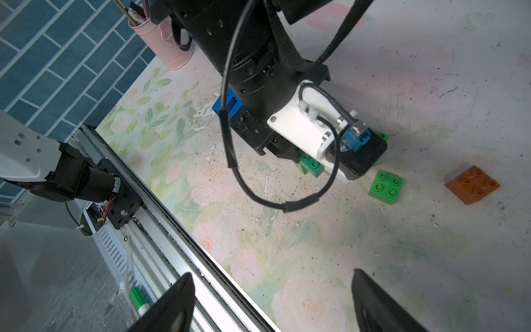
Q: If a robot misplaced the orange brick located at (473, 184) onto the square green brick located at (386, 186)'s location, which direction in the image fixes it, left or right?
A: right
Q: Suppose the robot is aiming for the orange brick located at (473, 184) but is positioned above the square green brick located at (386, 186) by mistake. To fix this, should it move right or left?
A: right
